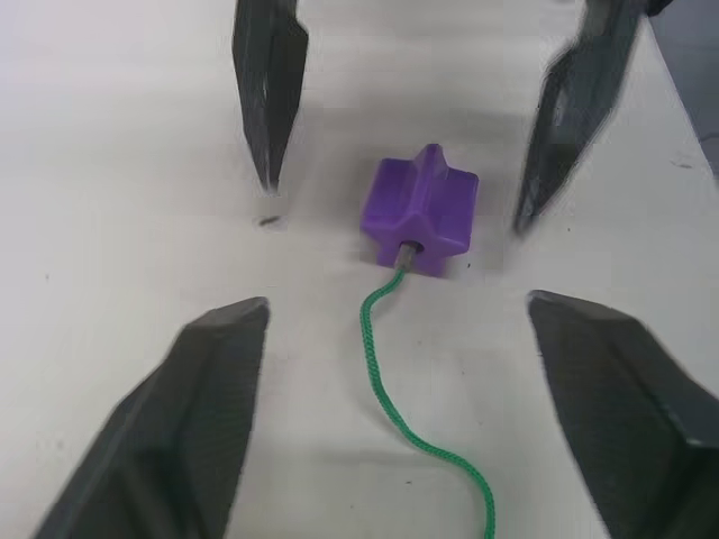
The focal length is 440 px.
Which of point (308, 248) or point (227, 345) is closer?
point (227, 345)

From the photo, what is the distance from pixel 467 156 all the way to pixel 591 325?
10.8 centimetres

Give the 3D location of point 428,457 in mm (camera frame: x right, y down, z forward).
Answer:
(18, 50, 117)

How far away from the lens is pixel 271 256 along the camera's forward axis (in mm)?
151

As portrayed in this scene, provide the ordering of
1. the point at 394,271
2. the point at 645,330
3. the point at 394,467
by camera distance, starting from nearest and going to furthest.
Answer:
the point at 645,330
the point at 394,467
the point at 394,271

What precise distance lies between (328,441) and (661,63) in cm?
22.3

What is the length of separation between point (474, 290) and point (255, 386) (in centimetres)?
7.9

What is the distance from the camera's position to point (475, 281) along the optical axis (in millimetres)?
145

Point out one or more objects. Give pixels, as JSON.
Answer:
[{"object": "thin green lace", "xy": [379, 385]}]

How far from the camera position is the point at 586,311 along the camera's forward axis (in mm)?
81

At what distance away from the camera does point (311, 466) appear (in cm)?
11.5

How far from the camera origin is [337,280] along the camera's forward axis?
0.478 feet

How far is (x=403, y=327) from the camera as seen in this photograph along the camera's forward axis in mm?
137

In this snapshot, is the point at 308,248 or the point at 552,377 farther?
the point at 308,248

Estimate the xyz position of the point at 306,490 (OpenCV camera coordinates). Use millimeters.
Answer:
(-14, 56, 112)

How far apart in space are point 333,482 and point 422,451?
0.025 meters

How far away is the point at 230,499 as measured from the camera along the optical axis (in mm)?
77

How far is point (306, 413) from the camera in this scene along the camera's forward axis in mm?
122
